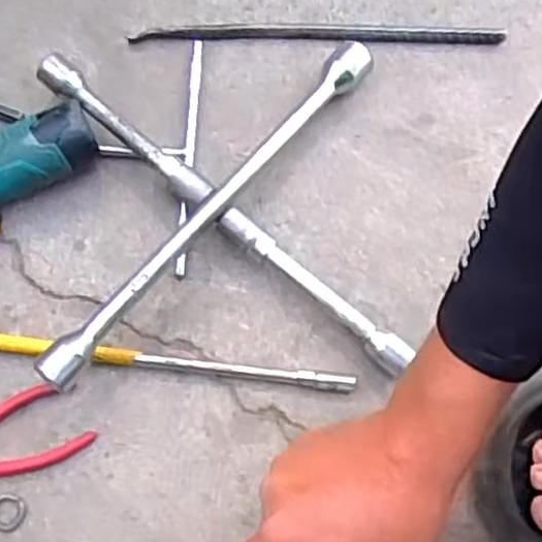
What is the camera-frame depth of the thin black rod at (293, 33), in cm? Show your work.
Opposite edges: (139, 33), (505, 35)
Physical span parallel to the image plane ≈ 29.5 cm
Apparent span = √((505 − 139)² + (35 − 33)²) = 366 px
Focal length ≈ 770 px
Distance from the camera = focal length × physical span / apparent span = 770 × 29.5 / 366 = 62.1 cm
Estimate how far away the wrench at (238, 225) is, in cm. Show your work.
Opposite edges: (42, 62), (405, 365)
Physical span parallel to the image plane ≈ 33.7 cm
Apparent span = √((405 − 42)² + (365 − 62)²) = 473 px
Distance from the camera = focal length × physical span / apparent span = 770 × 33.7 / 473 = 54.9 cm
